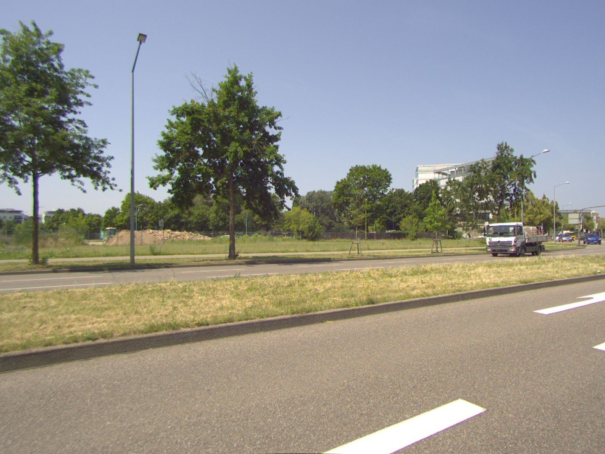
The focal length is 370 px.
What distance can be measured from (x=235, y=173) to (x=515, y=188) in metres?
31.1

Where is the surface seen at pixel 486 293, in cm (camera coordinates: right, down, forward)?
(433, 150, 880)

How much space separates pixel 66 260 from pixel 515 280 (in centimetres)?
1986

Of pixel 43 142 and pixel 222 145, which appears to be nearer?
pixel 43 142

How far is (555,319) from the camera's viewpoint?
6416 mm

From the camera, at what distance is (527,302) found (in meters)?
7.89

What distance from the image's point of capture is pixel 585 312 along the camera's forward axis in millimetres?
7086

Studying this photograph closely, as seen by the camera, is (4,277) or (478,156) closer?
(4,277)

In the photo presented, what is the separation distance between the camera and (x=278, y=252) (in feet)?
90.0

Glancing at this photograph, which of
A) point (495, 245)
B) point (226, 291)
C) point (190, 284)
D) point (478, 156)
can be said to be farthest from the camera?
point (478, 156)

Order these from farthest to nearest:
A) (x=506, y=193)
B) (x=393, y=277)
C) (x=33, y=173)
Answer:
(x=506, y=193) → (x=33, y=173) → (x=393, y=277)

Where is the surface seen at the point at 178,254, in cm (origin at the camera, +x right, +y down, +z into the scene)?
(-784, 166, 2344)

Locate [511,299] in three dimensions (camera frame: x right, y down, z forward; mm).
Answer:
(4533, 1516, 8139)

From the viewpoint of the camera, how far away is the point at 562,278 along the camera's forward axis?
37.5 feet

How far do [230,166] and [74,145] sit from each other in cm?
764

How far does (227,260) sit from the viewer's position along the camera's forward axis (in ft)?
65.8

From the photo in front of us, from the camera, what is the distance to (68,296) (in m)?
6.69

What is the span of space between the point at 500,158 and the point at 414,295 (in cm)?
3621

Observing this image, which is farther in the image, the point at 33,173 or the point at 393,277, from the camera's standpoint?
the point at 33,173

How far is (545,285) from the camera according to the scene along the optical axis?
10304 mm

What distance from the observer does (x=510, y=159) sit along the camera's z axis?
39.1 meters

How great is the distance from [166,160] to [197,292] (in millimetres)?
14482

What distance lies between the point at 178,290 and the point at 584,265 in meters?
14.4
